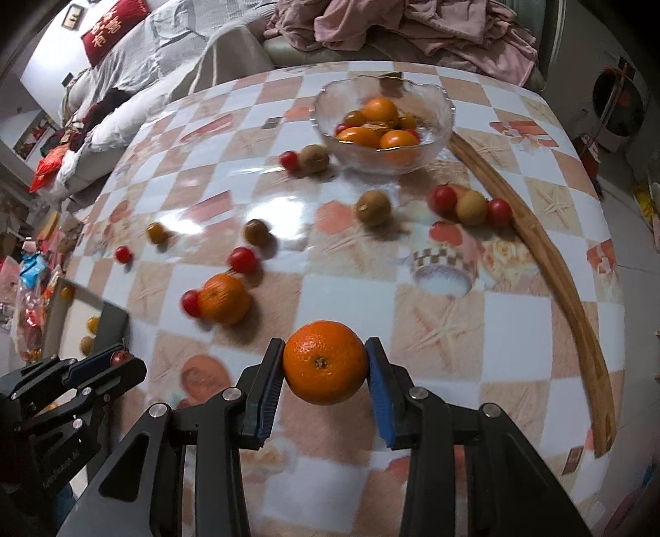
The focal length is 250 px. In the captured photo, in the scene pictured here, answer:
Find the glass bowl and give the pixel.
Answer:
(433, 136)

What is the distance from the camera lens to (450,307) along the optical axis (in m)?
0.158

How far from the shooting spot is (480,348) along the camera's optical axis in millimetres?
144

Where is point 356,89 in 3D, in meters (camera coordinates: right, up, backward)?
(0.034, 0.199, -0.205)

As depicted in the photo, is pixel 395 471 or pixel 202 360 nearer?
pixel 395 471

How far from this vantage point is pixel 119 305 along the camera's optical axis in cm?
21.7

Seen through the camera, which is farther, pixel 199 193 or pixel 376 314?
pixel 199 193

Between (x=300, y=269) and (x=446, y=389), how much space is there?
13.3 centimetres

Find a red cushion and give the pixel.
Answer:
(113,29)

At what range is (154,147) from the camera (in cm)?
32.4

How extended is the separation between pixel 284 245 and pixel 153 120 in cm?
49.8

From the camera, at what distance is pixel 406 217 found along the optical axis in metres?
0.187

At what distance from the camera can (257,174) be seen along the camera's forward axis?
0.234m

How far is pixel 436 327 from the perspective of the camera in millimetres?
155

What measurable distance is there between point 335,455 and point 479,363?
11.3 centimetres

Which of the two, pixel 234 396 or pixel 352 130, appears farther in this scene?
pixel 352 130

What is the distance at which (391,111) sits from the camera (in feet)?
0.634

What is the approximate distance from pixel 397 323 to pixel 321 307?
0.173ft

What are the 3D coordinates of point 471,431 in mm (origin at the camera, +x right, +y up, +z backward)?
(48, -49, -63)
